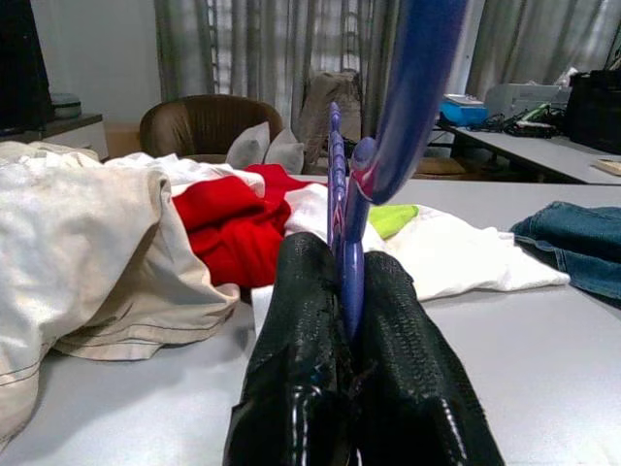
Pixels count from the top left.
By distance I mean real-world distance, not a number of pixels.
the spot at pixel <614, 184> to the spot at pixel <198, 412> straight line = 987 millimetres.
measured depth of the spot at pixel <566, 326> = 382 millimetres.
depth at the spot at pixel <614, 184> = 869 millimetres.
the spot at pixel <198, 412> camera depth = 281 millimetres.
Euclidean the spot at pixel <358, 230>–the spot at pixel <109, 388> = 295 millimetres.
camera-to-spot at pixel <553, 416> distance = 283 millimetres.
